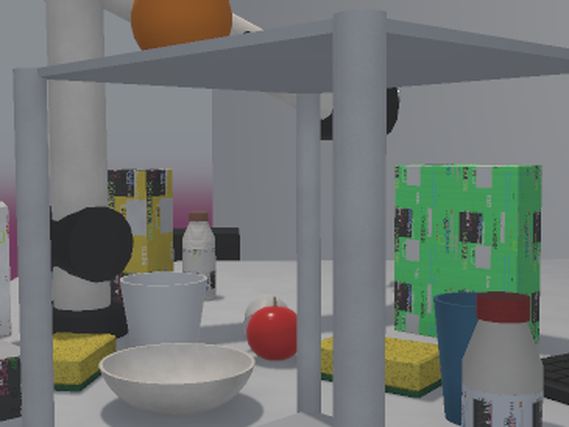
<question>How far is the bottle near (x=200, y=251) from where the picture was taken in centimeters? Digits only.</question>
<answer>117.1</answer>
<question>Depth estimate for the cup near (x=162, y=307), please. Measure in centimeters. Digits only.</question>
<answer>79.6</answer>
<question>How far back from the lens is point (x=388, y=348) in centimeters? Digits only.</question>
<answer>77.5</answer>
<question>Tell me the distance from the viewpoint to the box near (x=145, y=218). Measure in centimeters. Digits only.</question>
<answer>115.6</answer>
